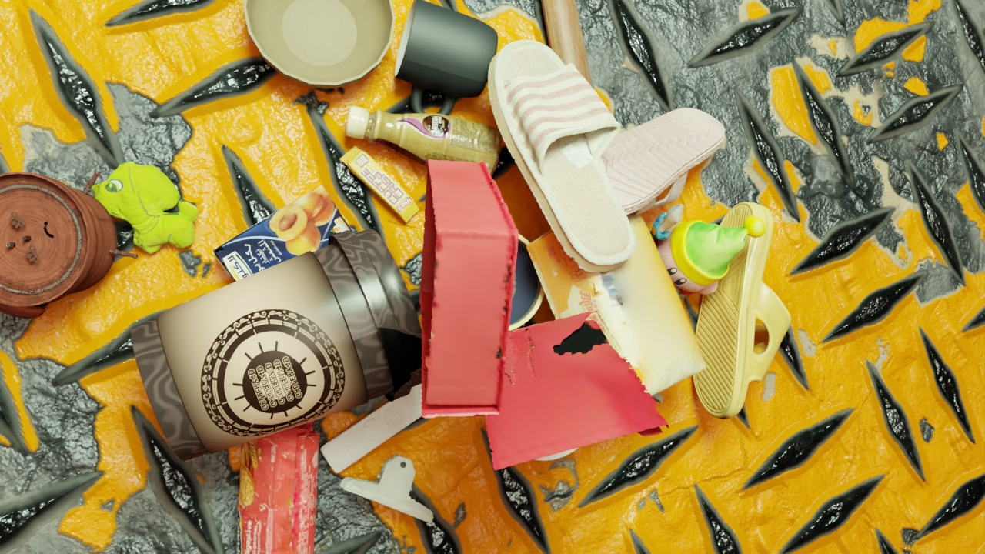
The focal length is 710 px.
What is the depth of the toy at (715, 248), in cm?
81.1
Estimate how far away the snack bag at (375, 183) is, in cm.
77.4
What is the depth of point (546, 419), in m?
0.756
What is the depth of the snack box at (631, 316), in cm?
75.9
